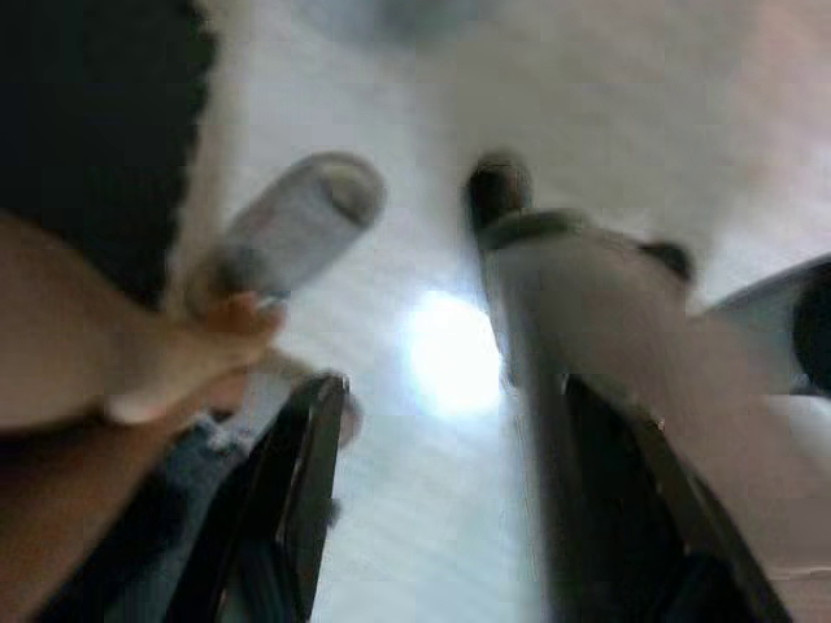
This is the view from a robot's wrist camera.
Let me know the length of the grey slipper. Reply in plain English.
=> The longest side of the grey slipper is approximately 9.2 in.
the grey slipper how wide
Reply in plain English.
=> The grey slipper measures 4.1 in across.
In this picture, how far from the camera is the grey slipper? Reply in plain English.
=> The distance between the camera and the grey slipper comes out to 23.8 in.
